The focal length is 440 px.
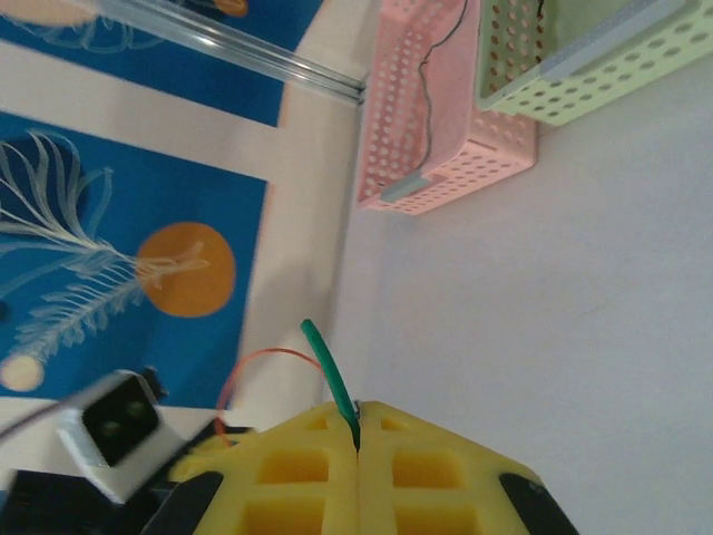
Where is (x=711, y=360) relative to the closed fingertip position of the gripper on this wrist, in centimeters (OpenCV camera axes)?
(19.4, 1.7, 14.3)

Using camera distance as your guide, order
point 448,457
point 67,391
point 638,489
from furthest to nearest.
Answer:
point 67,391 > point 638,489 > point 448,457

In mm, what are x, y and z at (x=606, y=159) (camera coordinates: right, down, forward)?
(186, -79, 320)

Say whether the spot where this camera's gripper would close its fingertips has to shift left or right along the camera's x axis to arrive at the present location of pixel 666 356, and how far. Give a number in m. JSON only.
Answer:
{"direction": "right", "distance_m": 0.184}

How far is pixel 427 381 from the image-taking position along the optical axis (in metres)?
0.468

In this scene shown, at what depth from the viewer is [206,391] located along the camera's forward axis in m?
0.725

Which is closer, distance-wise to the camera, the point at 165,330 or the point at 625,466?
the point at 625,466

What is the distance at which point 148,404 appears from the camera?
26.9cm

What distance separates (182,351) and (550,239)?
0.594 metres

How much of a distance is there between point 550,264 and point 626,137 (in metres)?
0.105

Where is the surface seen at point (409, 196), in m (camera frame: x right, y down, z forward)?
(0.060, -0.077, 0.477)

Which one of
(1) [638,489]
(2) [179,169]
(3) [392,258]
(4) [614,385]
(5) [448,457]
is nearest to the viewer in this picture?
(5) [448,457]

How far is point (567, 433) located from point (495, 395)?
7.6 cm

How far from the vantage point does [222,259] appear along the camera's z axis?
0.762 metres

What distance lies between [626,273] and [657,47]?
13.9cm

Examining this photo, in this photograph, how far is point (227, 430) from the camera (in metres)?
0.277

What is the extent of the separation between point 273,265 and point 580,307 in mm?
577

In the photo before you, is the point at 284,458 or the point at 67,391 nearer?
the point at 284,458

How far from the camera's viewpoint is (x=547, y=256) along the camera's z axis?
35.2 cm

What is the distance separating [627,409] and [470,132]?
22.4 cm

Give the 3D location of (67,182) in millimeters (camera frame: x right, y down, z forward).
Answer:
(-447, -133, 675)

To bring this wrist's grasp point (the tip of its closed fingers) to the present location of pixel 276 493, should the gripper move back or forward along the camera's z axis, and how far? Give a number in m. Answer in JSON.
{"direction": "back", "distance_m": 0.034}

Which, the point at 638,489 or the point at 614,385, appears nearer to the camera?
the point at 638,489

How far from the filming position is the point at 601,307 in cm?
30.2

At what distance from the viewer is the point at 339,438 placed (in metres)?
0.074

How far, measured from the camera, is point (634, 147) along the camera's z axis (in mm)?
302

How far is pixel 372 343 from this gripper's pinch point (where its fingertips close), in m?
0.507
